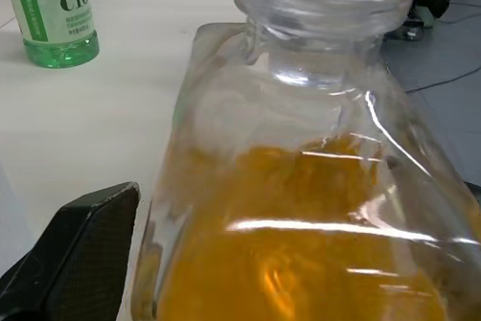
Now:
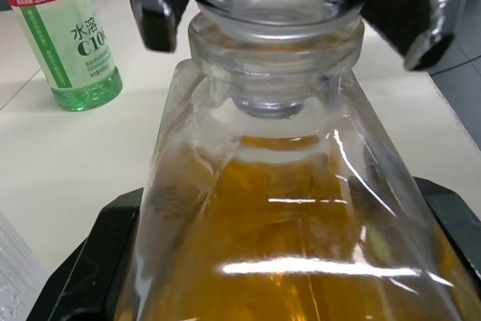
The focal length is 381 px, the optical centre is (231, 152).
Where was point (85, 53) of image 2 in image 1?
[67, 8]
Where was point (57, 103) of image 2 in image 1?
[27, 56]
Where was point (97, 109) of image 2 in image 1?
[69, 69]
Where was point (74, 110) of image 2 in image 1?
[45, 66]
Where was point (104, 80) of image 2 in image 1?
[81, 41]
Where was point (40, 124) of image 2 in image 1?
[7, 75]
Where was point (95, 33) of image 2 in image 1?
out of view
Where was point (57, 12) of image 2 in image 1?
out of view
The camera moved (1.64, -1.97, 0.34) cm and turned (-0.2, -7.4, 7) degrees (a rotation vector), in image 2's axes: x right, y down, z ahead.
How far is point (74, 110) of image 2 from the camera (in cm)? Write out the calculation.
Same point in image 1: (45, 66)
Lens distortion: small
Corrected for the turn = (45, 66) rotated by (0.2, 7.4, -7) degrees = (94, 88)
Disparity in y = 88 - 110 = -22 px
Pixels from centre = 88 - 152 = -64 px
Depth = (focal length × move down - pixels from centre × move ahead) / disparity = (381 × (-1.97) - (-64) × 0.34) / (-22) = (-750.57 - (-21.76)) / (-22) = -728.81 / (-22) = 33.1 cm
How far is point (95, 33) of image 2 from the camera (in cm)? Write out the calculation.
Same point in image 1: out of view, so can't triangulate
Depth ≈ 32.0 cm
